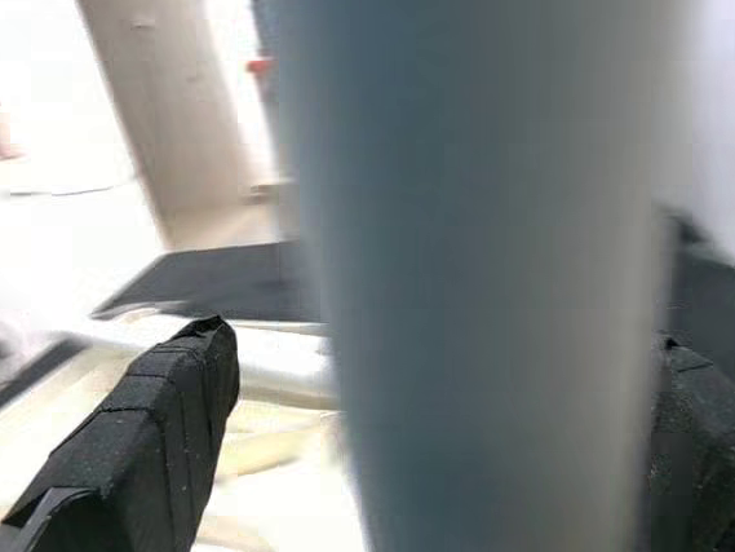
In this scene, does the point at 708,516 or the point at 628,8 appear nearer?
the point at 628,8

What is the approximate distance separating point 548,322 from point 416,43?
2.9cm

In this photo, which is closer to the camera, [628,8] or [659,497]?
[628,8]

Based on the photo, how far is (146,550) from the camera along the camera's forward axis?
0.217ft

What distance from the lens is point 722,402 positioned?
72 mm

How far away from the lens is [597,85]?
1.71 inches

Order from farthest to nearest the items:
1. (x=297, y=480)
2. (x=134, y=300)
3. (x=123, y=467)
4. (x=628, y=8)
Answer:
(x=134, y=300) → (x=297, y=480) → (x=123, y=467) → (x=628, y=8)

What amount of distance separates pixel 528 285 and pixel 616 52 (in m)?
0.02

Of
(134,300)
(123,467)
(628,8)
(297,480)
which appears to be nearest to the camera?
(628,8)

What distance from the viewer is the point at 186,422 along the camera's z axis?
0.08 metres

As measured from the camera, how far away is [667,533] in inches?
2.86

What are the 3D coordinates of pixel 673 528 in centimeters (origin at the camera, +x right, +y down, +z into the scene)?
(4.2, 3.4, 7.1)

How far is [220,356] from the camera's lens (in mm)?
95

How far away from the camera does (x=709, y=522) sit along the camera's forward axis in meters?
0.07

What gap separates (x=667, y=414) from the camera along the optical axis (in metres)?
0.08

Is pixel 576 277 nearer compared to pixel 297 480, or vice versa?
pixel 576 277

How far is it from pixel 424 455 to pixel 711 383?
0.05 metres

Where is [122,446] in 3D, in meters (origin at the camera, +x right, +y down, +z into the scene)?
(-0.030, 0.021, 0.064)

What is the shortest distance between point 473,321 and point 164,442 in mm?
46

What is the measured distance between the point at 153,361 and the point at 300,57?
0.05m

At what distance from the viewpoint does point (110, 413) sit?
0.07 meters

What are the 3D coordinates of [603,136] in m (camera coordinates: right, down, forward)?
(0.020, -0.012, 0.045)
